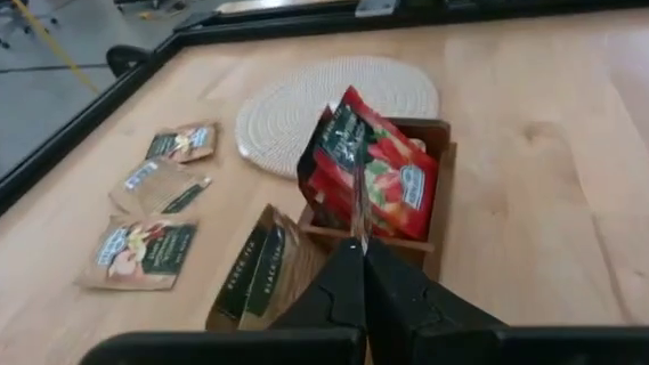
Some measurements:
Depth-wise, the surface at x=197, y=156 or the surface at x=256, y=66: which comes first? The surface at x=197, y=156.
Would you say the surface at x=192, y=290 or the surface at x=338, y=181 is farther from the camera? The surface at x=192, y=290.
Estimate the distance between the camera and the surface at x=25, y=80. Approximately 3.146 metres.
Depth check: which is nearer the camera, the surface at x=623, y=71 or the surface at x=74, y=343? The surface at x=74, y=343.
